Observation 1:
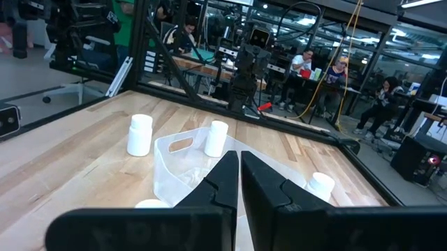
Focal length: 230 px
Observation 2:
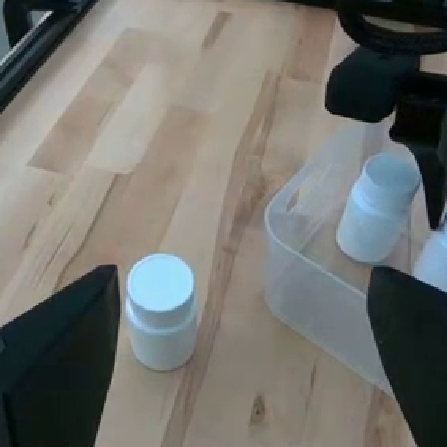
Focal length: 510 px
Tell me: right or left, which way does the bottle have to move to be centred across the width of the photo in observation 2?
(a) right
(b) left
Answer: b
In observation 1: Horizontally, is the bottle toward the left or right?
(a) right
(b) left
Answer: b
